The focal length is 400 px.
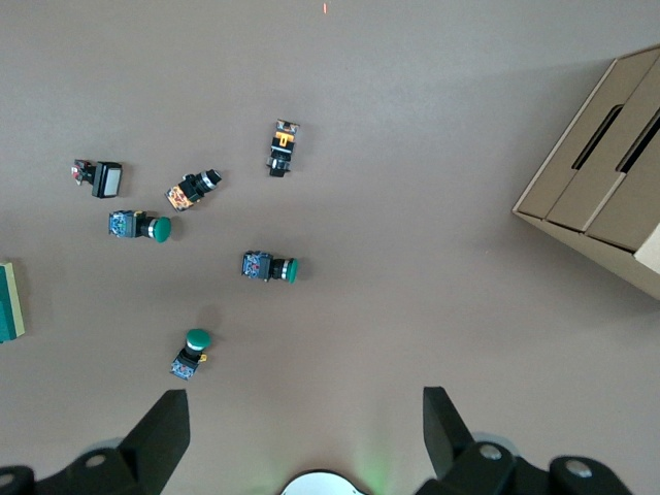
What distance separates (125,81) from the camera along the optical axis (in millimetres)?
549

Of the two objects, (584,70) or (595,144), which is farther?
(584,70)

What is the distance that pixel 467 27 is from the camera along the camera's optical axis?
52.9cm

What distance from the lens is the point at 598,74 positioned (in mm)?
542

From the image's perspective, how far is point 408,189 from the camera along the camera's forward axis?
584 mm

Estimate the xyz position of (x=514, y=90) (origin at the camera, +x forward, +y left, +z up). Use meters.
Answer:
(0.549, -0.252, 0.220)

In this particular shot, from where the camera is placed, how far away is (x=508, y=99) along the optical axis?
55.2 cm

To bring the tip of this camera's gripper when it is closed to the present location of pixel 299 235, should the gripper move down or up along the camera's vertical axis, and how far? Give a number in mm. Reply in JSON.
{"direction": "up", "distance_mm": 80}

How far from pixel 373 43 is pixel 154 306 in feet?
1.674

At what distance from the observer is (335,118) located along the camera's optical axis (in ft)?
1.836

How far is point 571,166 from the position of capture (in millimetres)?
508

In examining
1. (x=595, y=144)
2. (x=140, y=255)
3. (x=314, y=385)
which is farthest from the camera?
(x=314, y=385)

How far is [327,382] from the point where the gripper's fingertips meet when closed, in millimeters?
526

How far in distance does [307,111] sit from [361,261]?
0.232 metres

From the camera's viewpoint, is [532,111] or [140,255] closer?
[532,111]

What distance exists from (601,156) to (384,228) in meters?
0.284

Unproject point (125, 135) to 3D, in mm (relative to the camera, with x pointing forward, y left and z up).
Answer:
(567, 296, 162)

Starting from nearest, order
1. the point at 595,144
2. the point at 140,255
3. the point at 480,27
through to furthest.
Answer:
1. the point at 595,144
2. the point at 480,27
3. the point at 140,255

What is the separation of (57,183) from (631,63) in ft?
2.630

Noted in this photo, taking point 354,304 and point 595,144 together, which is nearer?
point 595,144

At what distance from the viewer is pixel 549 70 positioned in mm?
542

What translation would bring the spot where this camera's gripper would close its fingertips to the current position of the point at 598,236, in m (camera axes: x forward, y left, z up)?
(0.240, -0.282, 0.072)

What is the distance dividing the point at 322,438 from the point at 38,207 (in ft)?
1.921

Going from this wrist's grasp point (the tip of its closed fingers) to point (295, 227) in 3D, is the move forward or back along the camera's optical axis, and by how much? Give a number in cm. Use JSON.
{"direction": "forward", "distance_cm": 43.5}

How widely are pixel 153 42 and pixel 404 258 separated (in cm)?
46.6

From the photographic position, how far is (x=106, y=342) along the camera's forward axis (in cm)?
64.8

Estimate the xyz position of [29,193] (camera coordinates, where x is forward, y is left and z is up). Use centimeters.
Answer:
(58.7, 45.0, 8.3)
